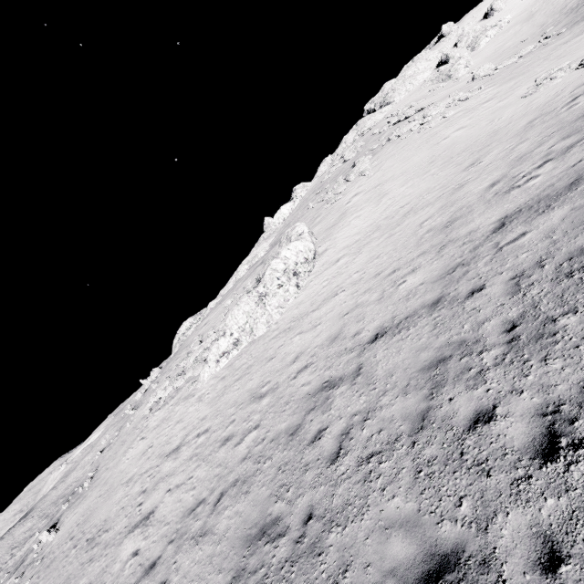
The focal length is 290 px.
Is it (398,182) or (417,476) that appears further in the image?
(398,182)

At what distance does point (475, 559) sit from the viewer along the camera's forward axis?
3.66 meters

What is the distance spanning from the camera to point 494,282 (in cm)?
781

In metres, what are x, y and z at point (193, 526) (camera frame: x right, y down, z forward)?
(-2.92, 6.98, 8.70)

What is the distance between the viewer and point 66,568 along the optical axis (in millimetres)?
12734

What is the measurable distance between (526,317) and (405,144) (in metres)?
27.2

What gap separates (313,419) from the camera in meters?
8.58

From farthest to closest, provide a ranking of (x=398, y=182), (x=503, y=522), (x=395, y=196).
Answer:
(x=398, y=182), (x=395, y=196), (x=503, y=522)

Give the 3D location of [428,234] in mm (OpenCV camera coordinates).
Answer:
(6314, -2682, 13516)

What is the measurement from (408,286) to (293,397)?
5.87 metres

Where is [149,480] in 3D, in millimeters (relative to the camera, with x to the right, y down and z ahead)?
(-6621, 8737, 13539)

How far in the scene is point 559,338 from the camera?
17.2 ft

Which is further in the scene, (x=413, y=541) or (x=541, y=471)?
(x=413, y=541)

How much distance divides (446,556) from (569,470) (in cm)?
194

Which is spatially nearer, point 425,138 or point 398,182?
point 398,182

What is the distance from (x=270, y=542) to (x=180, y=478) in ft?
23.2

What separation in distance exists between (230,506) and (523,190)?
48.1 feet

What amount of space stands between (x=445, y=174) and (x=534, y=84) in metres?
11.2

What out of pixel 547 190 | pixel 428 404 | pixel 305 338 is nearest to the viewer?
pixel 428 404

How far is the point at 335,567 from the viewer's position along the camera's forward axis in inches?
190

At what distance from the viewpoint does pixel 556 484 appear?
3.70 metres

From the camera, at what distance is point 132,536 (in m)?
10.8

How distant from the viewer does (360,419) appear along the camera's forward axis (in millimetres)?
7180
